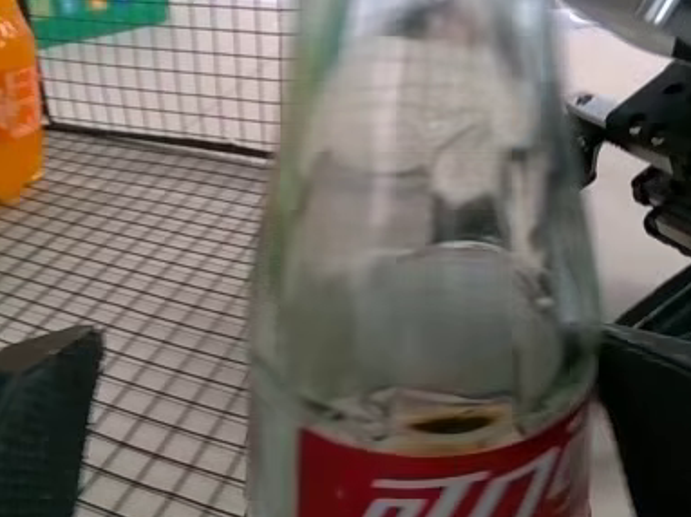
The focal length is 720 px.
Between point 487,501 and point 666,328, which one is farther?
point 666,328

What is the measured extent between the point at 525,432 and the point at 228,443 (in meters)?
0.141

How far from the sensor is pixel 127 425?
217 mm

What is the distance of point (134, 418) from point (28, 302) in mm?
88

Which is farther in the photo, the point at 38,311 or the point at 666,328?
the point at 38,311

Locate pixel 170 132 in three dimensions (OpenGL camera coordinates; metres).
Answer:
(-0.107, 0.077, -0.433)

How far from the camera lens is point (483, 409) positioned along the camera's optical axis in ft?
0.285

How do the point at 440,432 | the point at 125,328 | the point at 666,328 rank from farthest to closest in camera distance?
the point at 125,328, the point at 666,328, the point at 440,432

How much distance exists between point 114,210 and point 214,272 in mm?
84

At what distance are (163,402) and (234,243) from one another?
0.108 m

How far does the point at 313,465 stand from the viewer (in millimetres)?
91

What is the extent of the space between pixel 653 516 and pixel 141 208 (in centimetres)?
30.5

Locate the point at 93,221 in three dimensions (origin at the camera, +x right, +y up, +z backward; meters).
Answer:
(-0.123, 0.018, -0.339)

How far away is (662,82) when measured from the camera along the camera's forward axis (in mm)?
231

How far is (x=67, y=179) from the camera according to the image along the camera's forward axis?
37.9 cm

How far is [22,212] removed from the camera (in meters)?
0.342

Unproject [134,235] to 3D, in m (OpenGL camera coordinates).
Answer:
(-0.098, 0.011, -0.327)

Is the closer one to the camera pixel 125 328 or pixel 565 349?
pixel 565 349

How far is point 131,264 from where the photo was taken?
303 millimetres

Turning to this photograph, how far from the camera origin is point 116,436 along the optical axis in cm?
21.3

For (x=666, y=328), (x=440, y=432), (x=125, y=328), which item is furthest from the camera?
(x=125, y=328)

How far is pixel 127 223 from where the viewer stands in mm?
338

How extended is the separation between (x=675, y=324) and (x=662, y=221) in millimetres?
54
